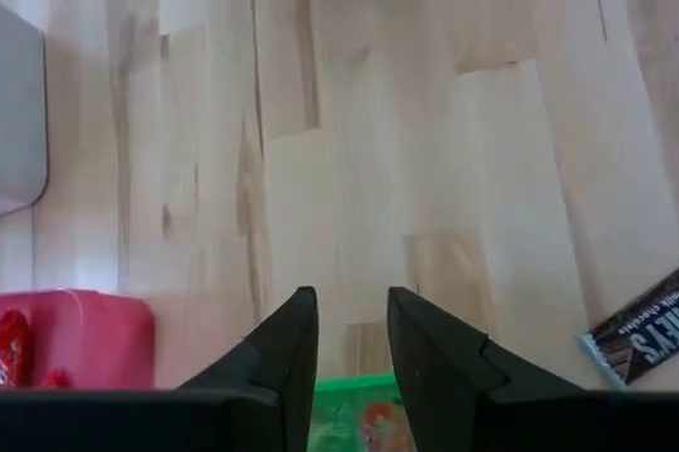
The forward offset of the red-wrapped candy at (9, 338) from the gripper's fingertips along the gripper's pointing direction is 17.5 cm.
From the wrist cam's viewpoint, getting the tool on the red-wrapped candy at (9, 338) means going down.
For alignment with the red-wrapped candy at (9, 338), the direction of travel is left.
